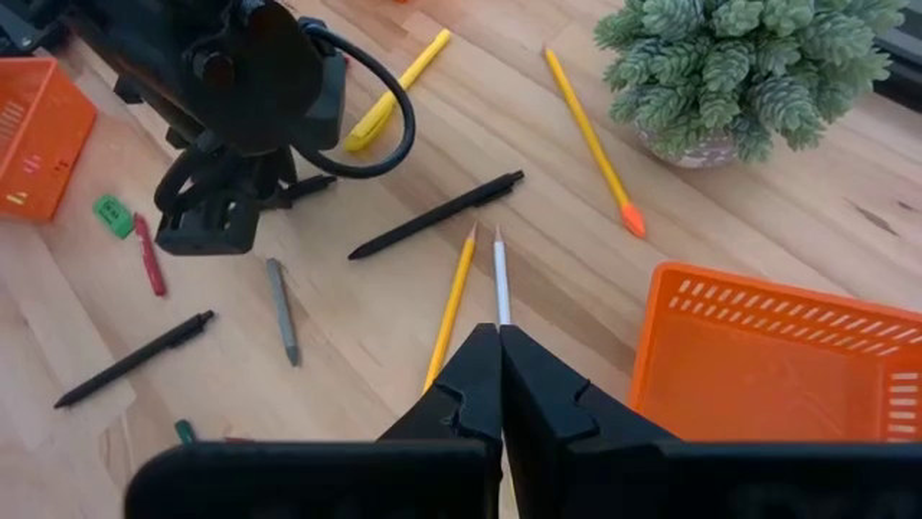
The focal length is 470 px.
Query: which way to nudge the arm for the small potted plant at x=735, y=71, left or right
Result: Right
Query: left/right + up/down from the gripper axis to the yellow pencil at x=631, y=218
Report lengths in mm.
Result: Right 108 mm / down 28 mm
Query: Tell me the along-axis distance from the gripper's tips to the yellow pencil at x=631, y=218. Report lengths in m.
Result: About 0.214 m
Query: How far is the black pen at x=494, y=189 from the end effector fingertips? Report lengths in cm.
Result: About 24.8 cm
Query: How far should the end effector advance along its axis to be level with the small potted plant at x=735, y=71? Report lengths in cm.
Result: About 14.1 cm
